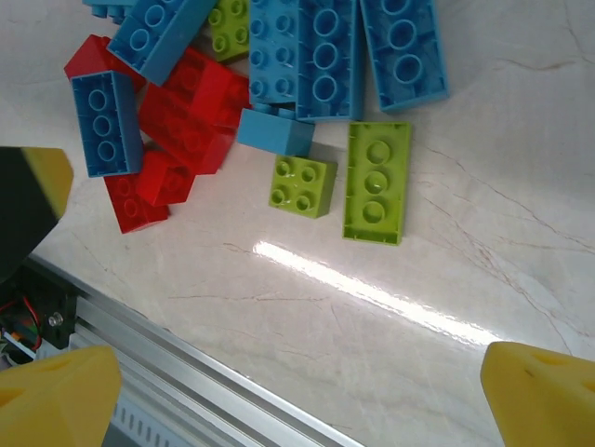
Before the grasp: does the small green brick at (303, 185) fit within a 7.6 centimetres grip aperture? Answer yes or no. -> Yes
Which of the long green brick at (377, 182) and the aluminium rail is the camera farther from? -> aluminium rail
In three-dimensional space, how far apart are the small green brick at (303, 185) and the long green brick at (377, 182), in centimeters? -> 4.1
